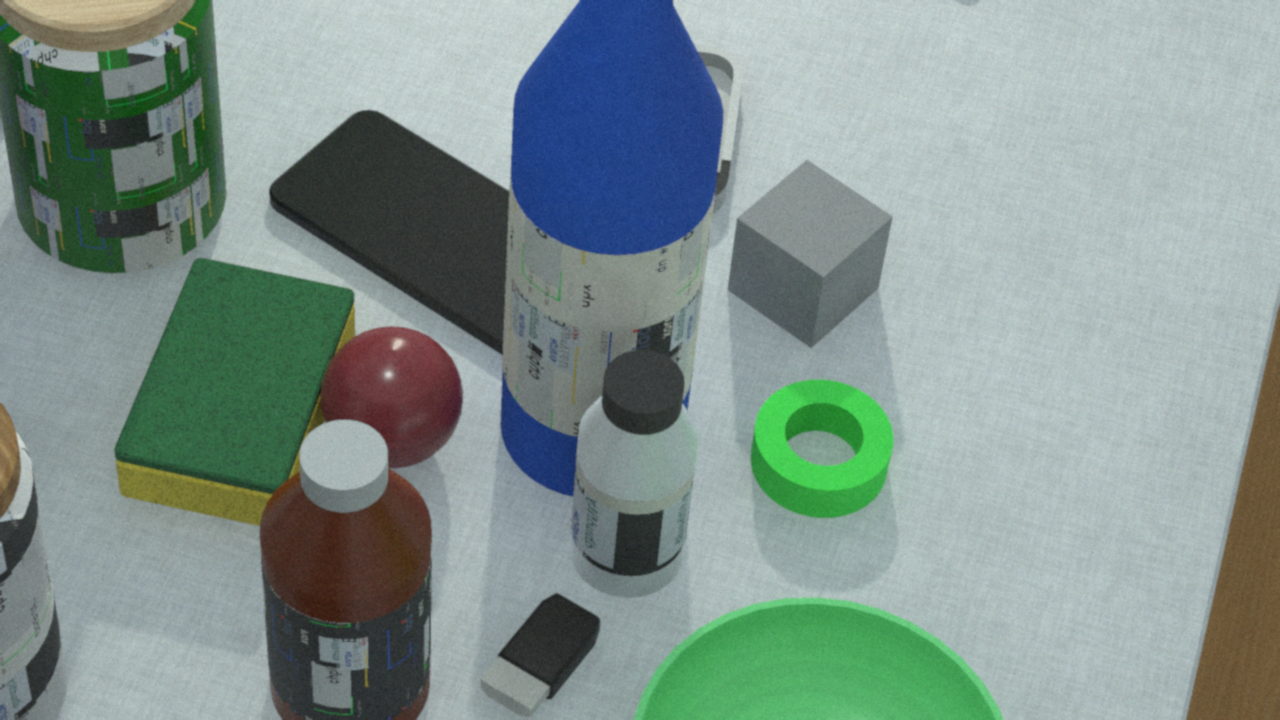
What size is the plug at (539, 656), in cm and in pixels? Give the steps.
Real size ≈ 5.0 cm
Endpoints: (502, 704), (580, 606)
Size in pixels = √((580 - 502)² + (704 - 606)²) = 125 px
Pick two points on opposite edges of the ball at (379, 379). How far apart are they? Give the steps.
Real size ≈ 5.5 cm
Endpoints: (338, 350), (452, 433)
Size in pixels = √((452 - 338)² + (433 - 350)²) = 141 px
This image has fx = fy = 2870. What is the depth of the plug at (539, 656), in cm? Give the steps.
Distance = focal length × real size / size in pixels = 2870 × 5.0 / 125 = 114.8 cm
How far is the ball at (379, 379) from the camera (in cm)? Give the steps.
Distance = focal length × real size / size in pixels = 2870 × 5.5 / 141 = 112.0 cm
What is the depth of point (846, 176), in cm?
127.2
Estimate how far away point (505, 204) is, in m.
1.238
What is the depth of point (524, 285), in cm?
107.4
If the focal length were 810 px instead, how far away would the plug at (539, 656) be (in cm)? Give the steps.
Distance = focal length × real size / size in pixels = 810 × 5.0 / 125 = 32.4 cm
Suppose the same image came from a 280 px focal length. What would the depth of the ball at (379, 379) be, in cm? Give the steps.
Distance = focal length × real size / size in pixels = 280 × 5.5 / 141 = 10.9 cm
